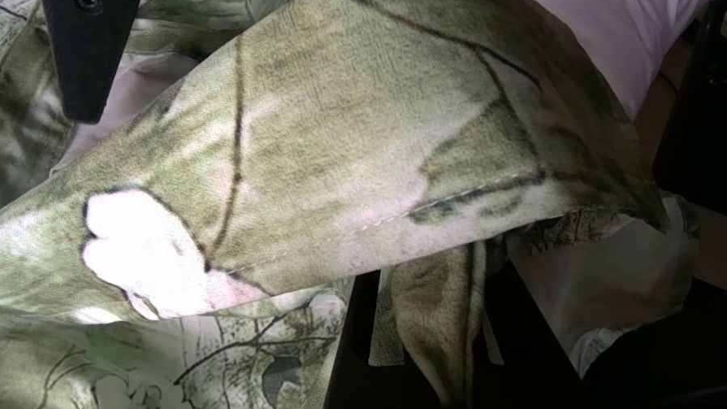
Prompt: What's the distance from my viewpoint to pixel (597, 328)?
Response: roughly 29.1 cm

Prompt: camera distance: pixel (3, 408) less than pixel (617, 316)? Reply YES or NO.
Response: YES

Prompt: For pixel (185, 21) and pixel (678, 95), which is farther from the camera?
Response: pixel (678, 95)

Prompt: Range to pixel (660, 314)?
Response: roughly 28.4 cm

Prompt: i need the depth for pixel (607, 309)
Response: roughly 30.2 cm

Prompt: Using depth, how far is pixel (597, 328) from pixel (678, 95)?
Response: roughly 20.9 cm

